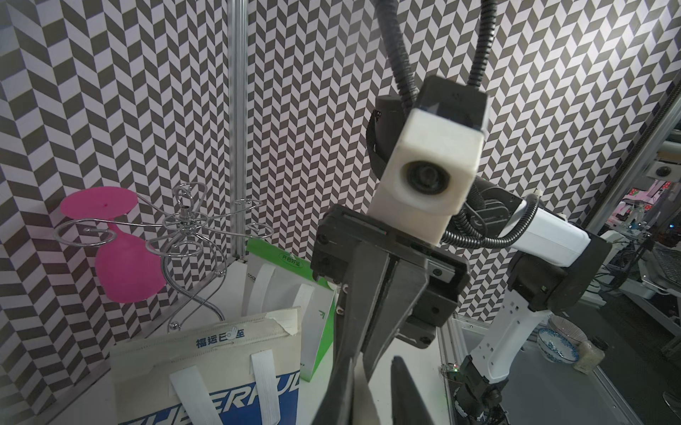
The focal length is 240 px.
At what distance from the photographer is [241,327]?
0.30 metres

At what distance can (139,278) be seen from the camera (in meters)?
0.38

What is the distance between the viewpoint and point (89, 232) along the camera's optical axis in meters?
0.39

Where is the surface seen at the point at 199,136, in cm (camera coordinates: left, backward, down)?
(37.7, -55.2, -19.9)

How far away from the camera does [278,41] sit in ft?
1.89

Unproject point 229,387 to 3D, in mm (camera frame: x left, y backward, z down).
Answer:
(170, -304, 191)

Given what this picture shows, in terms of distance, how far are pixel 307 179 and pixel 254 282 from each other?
0.35m

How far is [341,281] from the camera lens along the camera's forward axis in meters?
0.17

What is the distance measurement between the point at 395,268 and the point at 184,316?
661 millimetres

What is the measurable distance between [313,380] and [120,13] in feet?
2.26

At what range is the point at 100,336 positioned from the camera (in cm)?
45.1

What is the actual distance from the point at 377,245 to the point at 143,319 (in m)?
0.66

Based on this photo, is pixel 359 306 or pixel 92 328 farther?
pixel 92 328

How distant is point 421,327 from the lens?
0.552 ft

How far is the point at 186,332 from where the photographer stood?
0.901 ft

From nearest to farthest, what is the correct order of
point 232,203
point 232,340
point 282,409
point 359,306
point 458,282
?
point 359,306 < point 458,282 < point 232,340 < point 282,409 < point 232,203

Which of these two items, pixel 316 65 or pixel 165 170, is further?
pixel 316 65

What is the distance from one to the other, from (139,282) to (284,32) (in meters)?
0.58

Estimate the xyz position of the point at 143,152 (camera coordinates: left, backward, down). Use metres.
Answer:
(0.403, -0.439, -0.131)

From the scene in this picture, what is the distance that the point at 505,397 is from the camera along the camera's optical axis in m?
0.61

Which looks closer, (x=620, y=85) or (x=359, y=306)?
(x=359, y=306)

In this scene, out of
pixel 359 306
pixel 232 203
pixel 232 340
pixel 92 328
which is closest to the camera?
pixel 359 306

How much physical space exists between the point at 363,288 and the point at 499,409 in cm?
61.0
